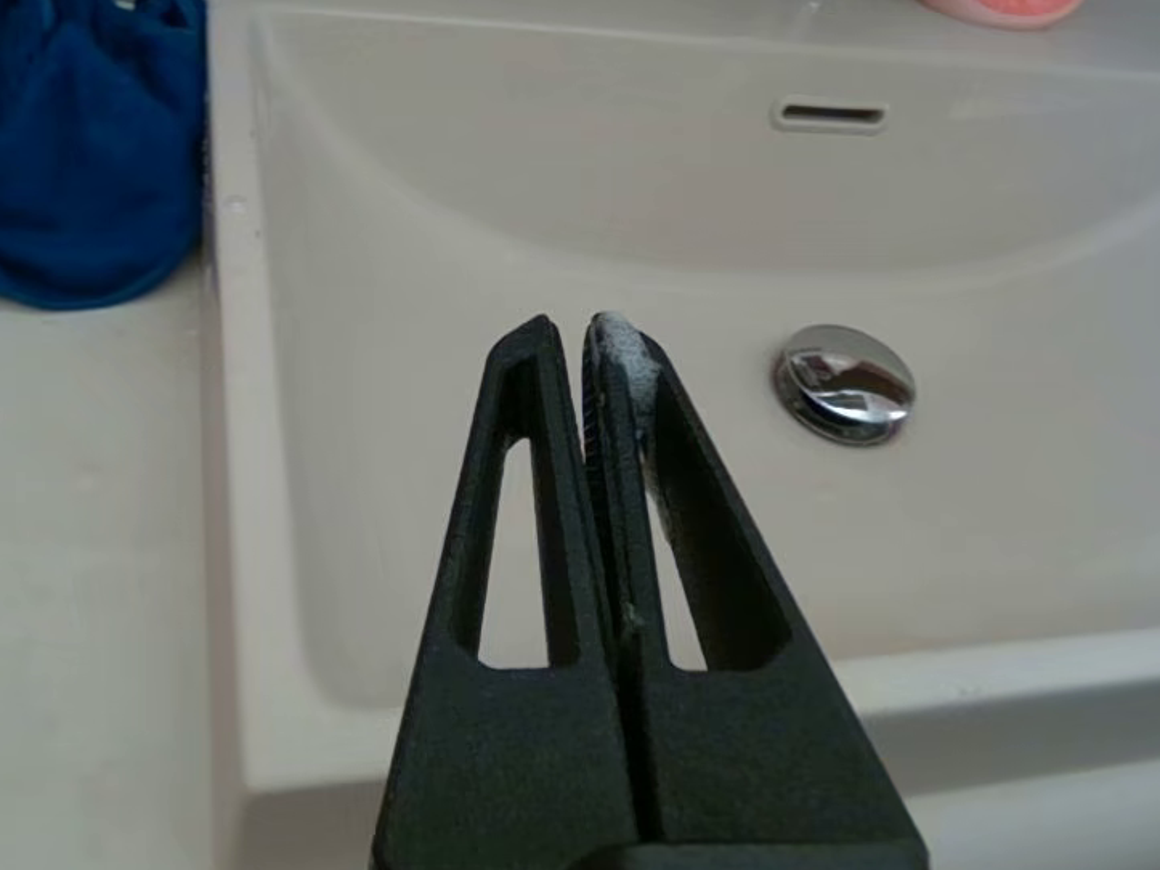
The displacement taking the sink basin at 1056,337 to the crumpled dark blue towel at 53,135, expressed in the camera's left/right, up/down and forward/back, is 455 mm left, 59 mm up and 185 mm back.
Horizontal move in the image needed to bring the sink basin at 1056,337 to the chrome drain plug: left.
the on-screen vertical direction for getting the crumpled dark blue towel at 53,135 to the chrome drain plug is down
